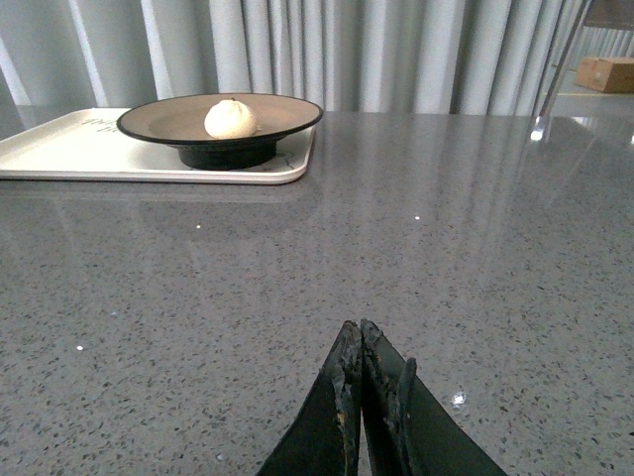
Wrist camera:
| depth at the spot at pixel [12, 192] | 38 centimeters |
| measured depth of the spot at pixel [235, 147] | 40 centimeters |
| d(the spot at pixel [235, 147], the spot at pixel [462, 90]) | 46 centimeters |
| deeper of the spot at pixel [36, 112] and the spot at pixel [579, 269] | The spot at pixel [36, 112] |
| depth at the spot at pixel [438, 128] | 61 centimeters |
| sensor-to-spot at pixel [179, 411] distance | 18 centimeters |
| the spot at pixel [462, 90] range from camera | 67 centimeters |
